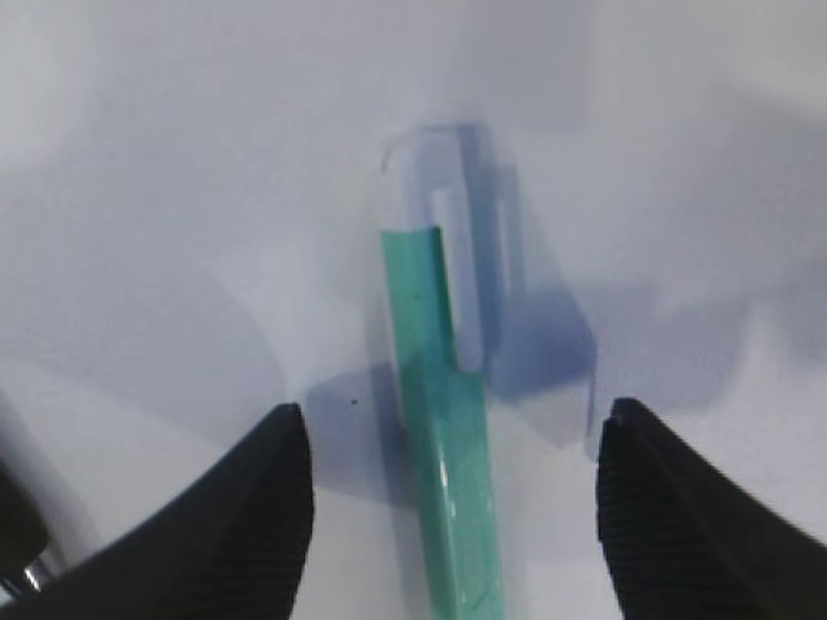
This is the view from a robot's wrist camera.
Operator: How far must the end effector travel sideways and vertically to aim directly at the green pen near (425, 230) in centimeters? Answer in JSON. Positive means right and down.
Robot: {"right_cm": -0.4, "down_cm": -3.7}
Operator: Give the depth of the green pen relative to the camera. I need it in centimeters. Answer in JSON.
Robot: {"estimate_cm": 10.2}
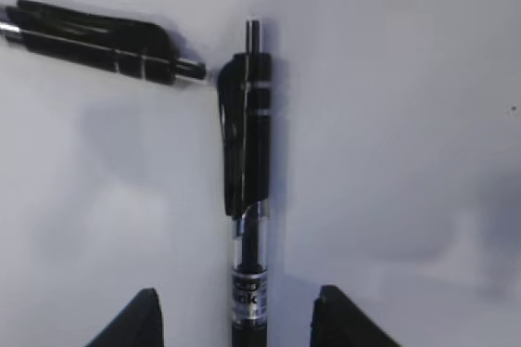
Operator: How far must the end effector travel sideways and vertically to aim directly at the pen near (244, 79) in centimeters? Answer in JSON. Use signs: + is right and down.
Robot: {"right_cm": 0.4, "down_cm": -5.2}
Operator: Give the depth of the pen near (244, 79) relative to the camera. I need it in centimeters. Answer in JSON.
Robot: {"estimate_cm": 13.1}
